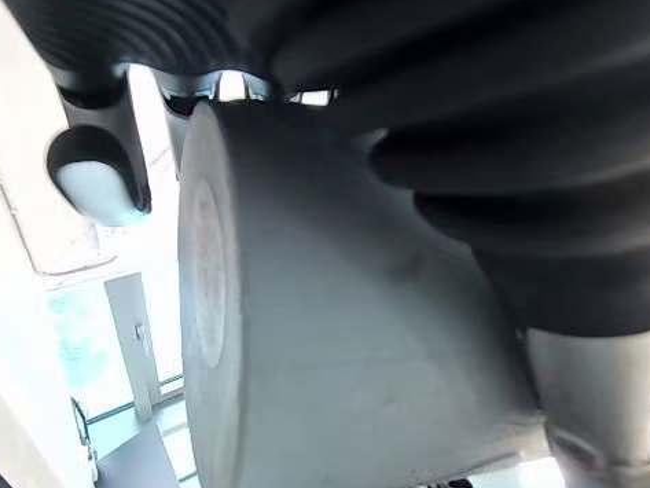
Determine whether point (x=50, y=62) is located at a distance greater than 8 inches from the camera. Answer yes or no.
No
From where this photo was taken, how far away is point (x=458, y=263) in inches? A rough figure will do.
Roughly 3 inches
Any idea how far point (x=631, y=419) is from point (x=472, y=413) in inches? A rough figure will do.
Roughly 1 inch
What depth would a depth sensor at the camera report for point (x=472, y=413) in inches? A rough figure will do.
Roughly 3 inches
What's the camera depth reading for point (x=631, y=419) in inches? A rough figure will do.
Roughly 3 inches
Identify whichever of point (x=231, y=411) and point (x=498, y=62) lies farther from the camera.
Point (x=231, y=411)
